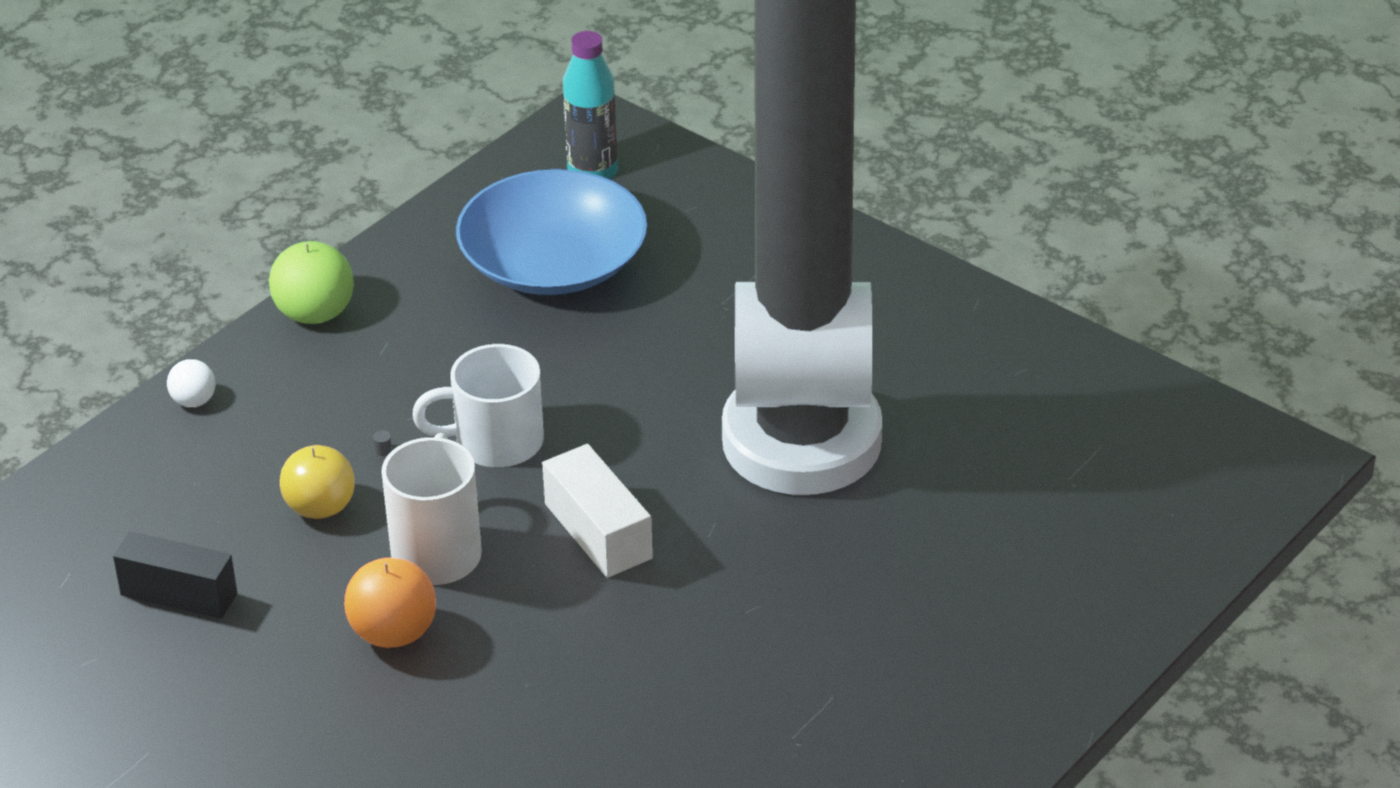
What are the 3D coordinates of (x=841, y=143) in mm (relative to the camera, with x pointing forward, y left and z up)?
(2541, -117, 207)

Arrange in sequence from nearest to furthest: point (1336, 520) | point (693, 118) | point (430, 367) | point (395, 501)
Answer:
1. point (395, 501)
2. point (430, 367)
3. point (1336, 520)
4. point (693, 118)

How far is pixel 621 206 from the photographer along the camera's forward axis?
9.701 feet

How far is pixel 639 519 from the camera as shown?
259.5 cm

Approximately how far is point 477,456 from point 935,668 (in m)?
0.47

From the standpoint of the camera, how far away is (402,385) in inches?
110.56

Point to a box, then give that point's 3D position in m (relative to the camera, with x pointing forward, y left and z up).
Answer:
(597, 510), at (2.604, 0.087, -0.099)

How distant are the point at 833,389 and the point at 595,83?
0.49 m

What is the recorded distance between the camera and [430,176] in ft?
13.78

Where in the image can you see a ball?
(191, 383)

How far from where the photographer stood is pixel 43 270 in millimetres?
4056

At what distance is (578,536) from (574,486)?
0.04 m

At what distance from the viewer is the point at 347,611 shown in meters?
2.53

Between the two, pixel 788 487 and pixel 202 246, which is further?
pixel 202 246

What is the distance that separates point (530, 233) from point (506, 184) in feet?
0.17

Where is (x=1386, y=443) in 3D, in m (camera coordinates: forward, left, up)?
(3.761, -0.840, -0.061)

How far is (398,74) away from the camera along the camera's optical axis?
4.38 meters

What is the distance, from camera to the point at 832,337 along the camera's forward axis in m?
2.61

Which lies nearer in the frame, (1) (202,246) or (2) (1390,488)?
(2) (1390,488)
